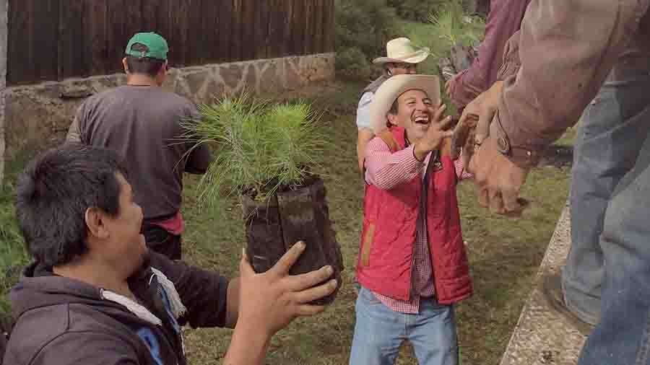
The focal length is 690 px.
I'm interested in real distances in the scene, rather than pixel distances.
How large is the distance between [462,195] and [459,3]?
2.08 meters

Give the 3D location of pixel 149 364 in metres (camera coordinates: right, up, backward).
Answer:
(-0.42, -0.44, -1.67)

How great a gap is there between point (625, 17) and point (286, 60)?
9.11 m

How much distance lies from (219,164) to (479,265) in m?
3.92

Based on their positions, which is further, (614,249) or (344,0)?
(344,0)

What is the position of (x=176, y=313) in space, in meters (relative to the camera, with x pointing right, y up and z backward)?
(-0.43, -0.38, -1.99)

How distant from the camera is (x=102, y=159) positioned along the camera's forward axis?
1752 mm

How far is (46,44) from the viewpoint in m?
6.39

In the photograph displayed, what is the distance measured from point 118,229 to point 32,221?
20 centimetres

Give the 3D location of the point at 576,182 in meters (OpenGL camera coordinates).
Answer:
(0.94, 0.00, -2.59)

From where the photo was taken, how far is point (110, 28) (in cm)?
709

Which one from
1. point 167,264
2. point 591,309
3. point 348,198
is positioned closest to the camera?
point 167,264

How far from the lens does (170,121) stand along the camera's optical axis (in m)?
3.81

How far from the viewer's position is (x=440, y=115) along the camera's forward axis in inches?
99.0

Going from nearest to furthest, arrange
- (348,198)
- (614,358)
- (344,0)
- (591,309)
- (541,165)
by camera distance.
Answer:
(614,358)
(591,309)
(348,198)
(541,165)
(344,0)

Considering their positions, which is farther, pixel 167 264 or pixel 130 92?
pixel 130 92

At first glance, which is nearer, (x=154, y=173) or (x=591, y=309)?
(x=591, y=309)

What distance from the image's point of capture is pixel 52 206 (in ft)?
5.46

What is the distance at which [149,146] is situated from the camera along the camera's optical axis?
382 cm

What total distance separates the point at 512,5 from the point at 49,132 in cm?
510

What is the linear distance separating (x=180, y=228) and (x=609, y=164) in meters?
2.49

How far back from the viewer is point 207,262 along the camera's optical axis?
208 inches

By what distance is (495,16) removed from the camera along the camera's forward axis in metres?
2.75
